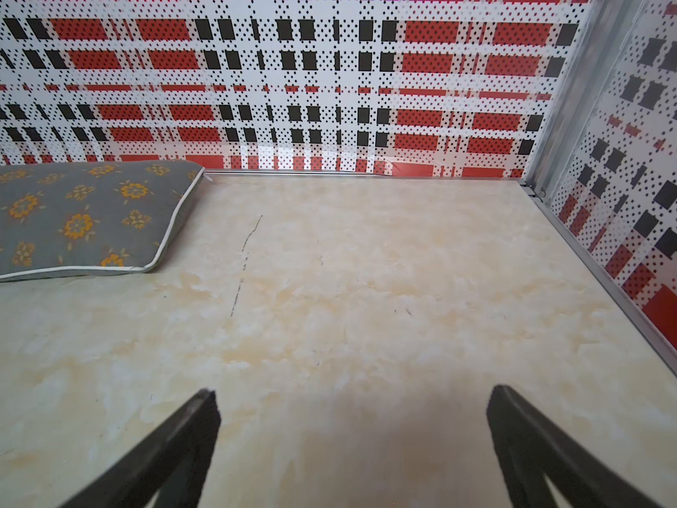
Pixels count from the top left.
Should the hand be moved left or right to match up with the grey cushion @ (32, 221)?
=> Left, I think.
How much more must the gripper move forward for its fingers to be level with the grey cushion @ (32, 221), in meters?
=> 0.185 meters from the fingertips.
